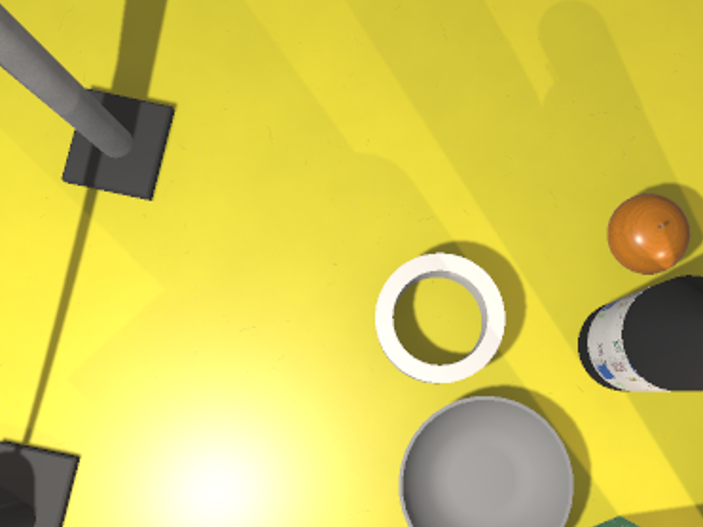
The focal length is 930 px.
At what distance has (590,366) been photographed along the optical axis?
2.458 feet

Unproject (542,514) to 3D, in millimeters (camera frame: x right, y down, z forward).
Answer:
(155, 203, 741)

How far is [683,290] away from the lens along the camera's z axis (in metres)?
0.57

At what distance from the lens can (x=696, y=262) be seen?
783mm

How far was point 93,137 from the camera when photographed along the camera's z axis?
736 mm

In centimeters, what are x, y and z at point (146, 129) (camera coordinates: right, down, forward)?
(-17.2, -11.3, 80.1)

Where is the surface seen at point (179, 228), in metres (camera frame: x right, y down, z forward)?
(-0.146, -0.030, 0.804)

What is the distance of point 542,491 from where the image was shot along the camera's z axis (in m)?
0.75

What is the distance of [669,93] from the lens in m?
0.80

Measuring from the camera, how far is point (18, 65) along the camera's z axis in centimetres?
57.9

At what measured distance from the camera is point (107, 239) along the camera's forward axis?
0.81m

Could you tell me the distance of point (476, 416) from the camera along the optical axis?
0.76 metres
